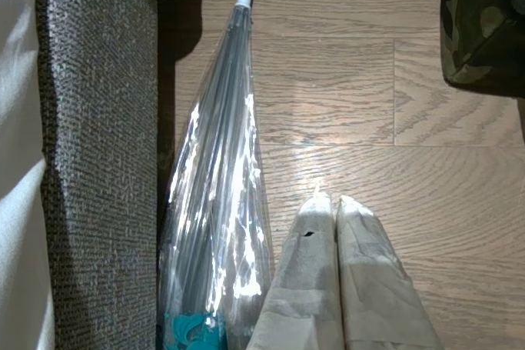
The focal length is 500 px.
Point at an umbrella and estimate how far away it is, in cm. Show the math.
Position in the image: (214, 255)
Endpoints: (166, 216), (267, 218)
Apparent span = sqrt((267 - 166)^2 + (218 - 216)^2) = 101 px
Physical span ≈ 11.2 cm
Distance from the camera = focal length * physical span / apparent span = 500 * 11.2 / 101 = 55.4 cm
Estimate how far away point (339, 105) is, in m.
0.596
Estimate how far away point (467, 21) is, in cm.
50.6
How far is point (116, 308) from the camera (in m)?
0.364
